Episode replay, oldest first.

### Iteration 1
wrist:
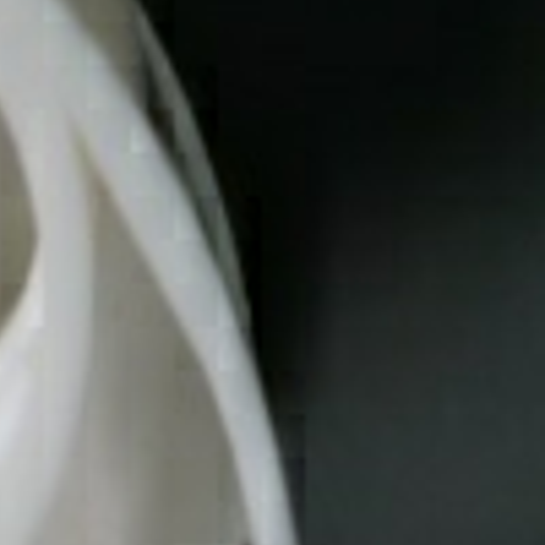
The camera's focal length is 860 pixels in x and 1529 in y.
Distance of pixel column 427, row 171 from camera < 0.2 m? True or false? true
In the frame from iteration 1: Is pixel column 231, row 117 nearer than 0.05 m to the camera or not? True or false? false
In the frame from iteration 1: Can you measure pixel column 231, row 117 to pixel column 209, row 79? about 0.003 m

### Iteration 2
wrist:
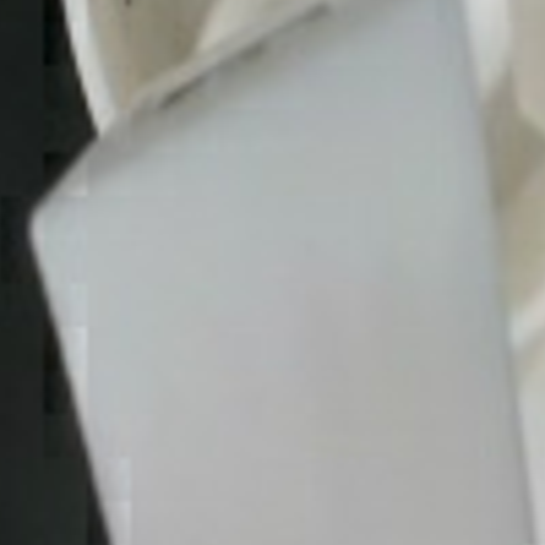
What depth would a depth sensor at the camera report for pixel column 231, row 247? about 0.071 m
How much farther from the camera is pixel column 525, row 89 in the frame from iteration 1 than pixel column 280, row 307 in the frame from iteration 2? 0.027 m
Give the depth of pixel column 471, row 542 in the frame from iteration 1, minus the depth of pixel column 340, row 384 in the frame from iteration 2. 0.035 m
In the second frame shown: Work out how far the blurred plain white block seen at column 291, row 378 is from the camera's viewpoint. about 0.074 m
